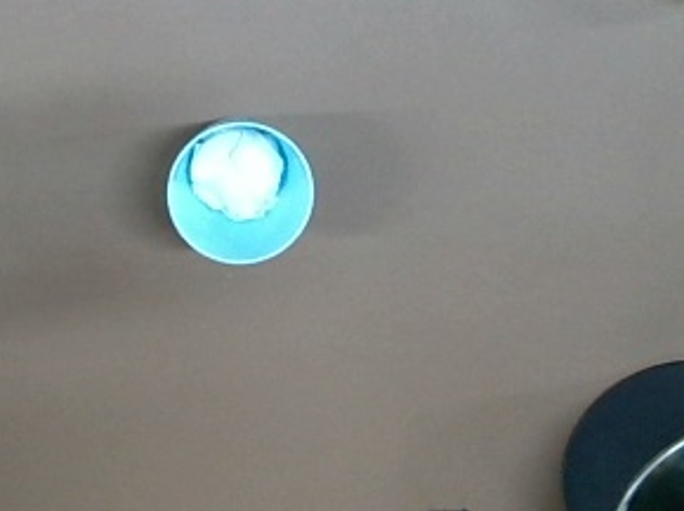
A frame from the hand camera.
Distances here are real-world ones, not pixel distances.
Operator: how far between the spot at (675,505) and the spot at (505,229)
Robot: 215 mm.
Operator: Determine whether the spot at (215,255) or the spot at (675,505) is closer to the camera.
Robot: The spot at (215,255).
Operator: If you stretched a string from the spot at (373,15) straight to the spot at (590,335), how long would it be?
Robot: 251 mm.
